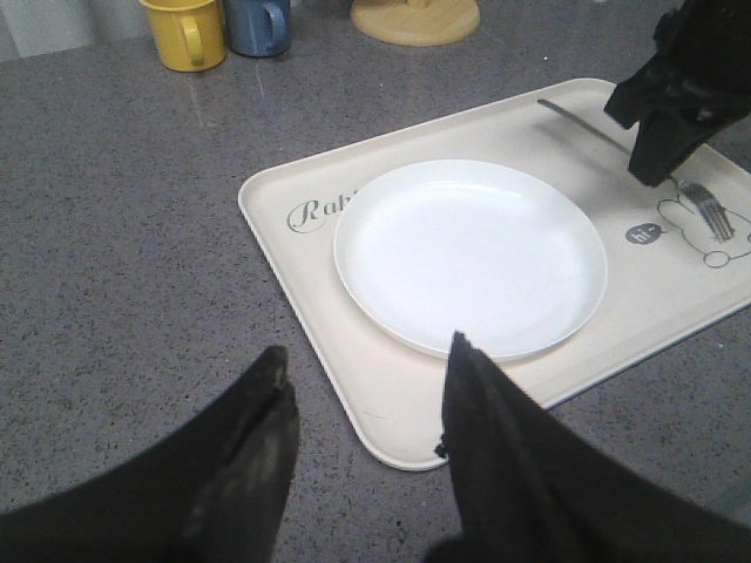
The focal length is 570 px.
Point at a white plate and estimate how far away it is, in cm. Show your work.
Location: (471, 246)
Edges: (335, 253), (606, 264)
Apparent size = sqrt((606 - 335)^2 + (264 - 253)^2) = 271 px
Physical size: about 18.2 cm
Depth = focal length * physical size / apparent size = 570 * 18.2 / 271 = 38.3 cm
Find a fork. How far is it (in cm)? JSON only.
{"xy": [699, 196], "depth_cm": 42.3}
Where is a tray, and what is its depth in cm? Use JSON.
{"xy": [676, 280], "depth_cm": 39.8}
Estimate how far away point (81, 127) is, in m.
0.513
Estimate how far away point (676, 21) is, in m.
0.339
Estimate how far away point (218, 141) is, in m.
0.501
